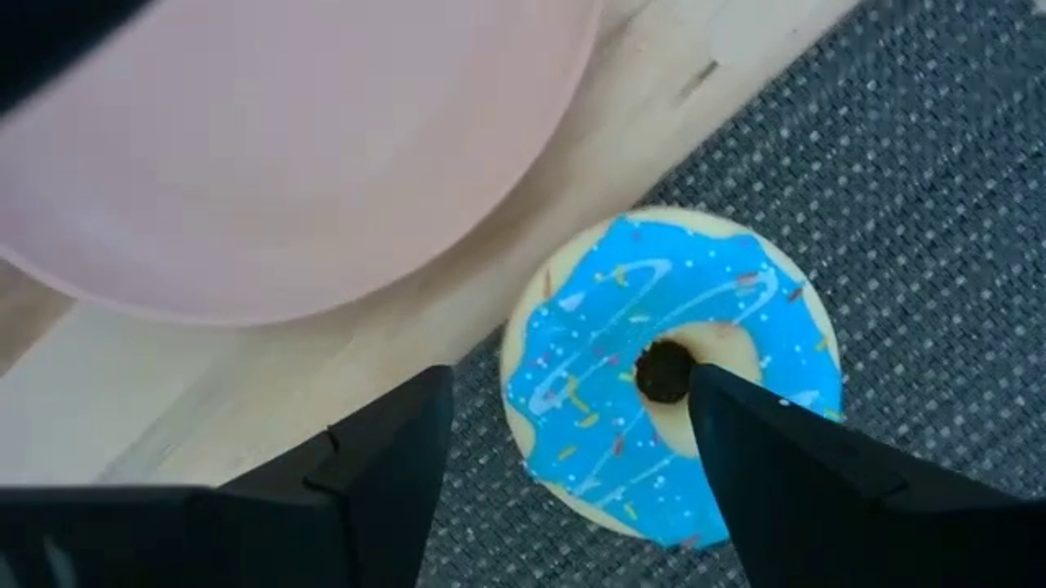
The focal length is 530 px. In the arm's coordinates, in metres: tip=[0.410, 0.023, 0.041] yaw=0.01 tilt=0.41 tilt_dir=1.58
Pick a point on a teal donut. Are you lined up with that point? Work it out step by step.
Teal donut: pixel (670, 389)
Spot straight below the gripper: (570, 385)
Error right in the picture ≈ 0.024 m
Error up in the picture ≈ -0.001 m
Picture right, in the arm's axes = (cos(yaw), sin(yaw)) = (cos(0.01), sin(0.01)) = (1.000, 0.010)
Picture up, in the arm's axes = (-sin(yaw), cos(yaw)) = (-0.010, 1.000)
Move = error right × picture right + error up × picture up = 0.024 × (1.000, 0.010) + (-0.001) × (-0.010, 1.000) = (0.024, -0.001) m
Goal = tip + move = (0.410, 0.023) + (0.024, -0.001) = (0.434, 0.022) m
Length of the move = √(0.024² + (-0.001)²) = 0.024 m
Lined up (within 0.02 m)? 0.024 ≥ 0.02, so no
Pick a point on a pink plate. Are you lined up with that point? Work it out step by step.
Pink plate: pixel (295, 147)
Spot straight below the gripper: (570, 385)
Error right in the picture ≈ -0.075 m
Error up in the picture ≈ 0.065 m
Picture right, in the arm's axes = (cos(yaw), sin(yaw)) = (cos(0.01), sin(0.01)) = (1.000, 0.010)
Picture up, in the arm's axes = (-sin(yaw), cos(yaw)) = (-0.010, 1.000)
Move = error right × picture right + error up × picture up = -0.075 × (1.000, 0.010) + 0.065 × (-0.010, 1.000) = (-0.076, 0.064) m
Goal = tip + move = (0.410, 0.023) + (-0.076, 0.064) = (0.334, 0.087) m
Length of the move = √((-0.076)² + 0.064²) = 0.099 m
Lined up (within 0.02 m)? 0.099 ≥ 0.02, so no
